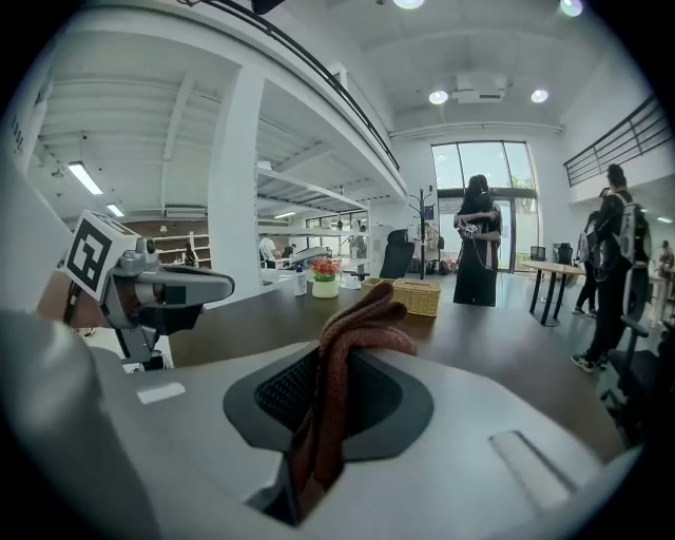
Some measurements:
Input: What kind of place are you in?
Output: I'm in a bright, high-ceilinged indoor space with white walls, tables and a tall window.
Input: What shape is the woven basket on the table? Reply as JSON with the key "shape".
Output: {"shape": "rectangular"}
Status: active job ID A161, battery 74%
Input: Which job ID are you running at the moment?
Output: The active job ID is A161.
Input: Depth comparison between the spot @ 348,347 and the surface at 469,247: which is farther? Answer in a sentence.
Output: The farther one is the surface at 469,247.
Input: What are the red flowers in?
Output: A pale yellow-green pot
